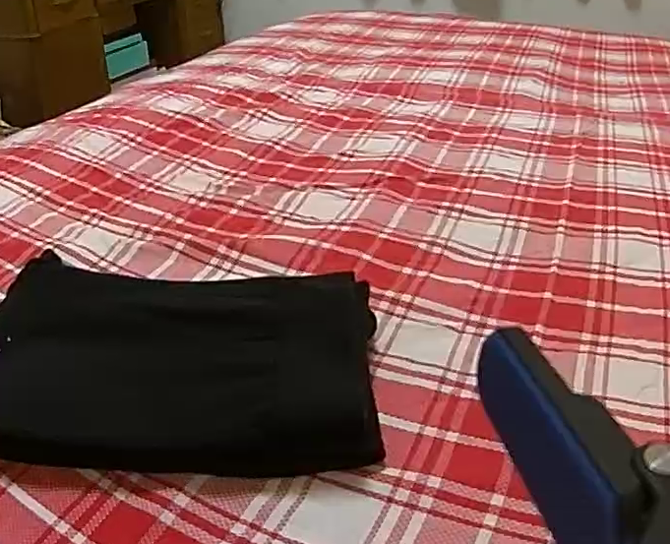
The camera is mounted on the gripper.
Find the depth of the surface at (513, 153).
71.7 cm

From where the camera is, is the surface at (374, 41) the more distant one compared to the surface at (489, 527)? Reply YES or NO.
YES

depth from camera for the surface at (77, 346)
38.4 cm

